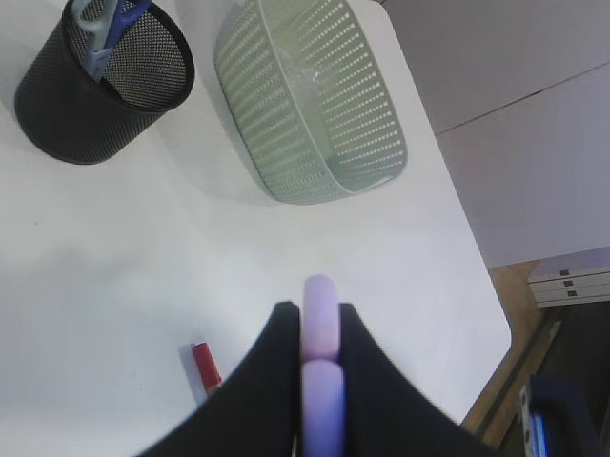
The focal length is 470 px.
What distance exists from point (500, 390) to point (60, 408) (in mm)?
2323

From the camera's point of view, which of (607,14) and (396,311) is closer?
(396,311)

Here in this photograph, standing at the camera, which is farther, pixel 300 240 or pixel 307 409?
pixel 300 240

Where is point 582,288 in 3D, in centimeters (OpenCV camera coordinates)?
(154.4, 42.4, 263.9)

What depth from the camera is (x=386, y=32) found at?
2.413ft

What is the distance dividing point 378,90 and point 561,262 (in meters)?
2.684

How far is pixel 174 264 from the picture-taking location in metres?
0.380

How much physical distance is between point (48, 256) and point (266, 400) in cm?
29.3

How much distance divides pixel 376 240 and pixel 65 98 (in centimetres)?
39.0

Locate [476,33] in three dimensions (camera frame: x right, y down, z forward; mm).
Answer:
(414, -437, 1151)

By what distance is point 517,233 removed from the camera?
50.04 inches

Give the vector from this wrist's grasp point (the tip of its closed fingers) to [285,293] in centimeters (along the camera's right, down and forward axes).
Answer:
(-2.2, 4.7, 33.3)

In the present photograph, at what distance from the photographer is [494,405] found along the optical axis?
215.3 centimetres

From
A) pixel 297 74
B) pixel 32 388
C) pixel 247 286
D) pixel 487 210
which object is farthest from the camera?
pixel 487 210

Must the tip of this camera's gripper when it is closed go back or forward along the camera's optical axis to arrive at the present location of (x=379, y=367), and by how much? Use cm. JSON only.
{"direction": "back", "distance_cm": 3.4}

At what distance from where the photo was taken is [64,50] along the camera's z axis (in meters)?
0.266

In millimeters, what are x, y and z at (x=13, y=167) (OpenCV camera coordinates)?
(-196, -31, 318)

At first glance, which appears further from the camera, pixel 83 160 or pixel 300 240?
pixel 300 240

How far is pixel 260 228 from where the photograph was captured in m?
0.453

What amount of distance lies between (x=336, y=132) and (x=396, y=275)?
7.65 inches

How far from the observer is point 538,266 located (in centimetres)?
283.9

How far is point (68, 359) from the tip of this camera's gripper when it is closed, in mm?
254

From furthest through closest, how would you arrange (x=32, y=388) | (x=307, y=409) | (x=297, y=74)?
(x=297, y=74)
(x=32, y=388)
(x=307, y=409)

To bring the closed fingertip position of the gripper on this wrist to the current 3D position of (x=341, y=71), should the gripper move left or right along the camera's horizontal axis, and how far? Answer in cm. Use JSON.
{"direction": "right", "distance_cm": 3.7}

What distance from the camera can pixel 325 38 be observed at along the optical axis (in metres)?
0.520

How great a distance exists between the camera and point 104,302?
1.096 feet

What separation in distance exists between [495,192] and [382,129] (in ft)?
2.842
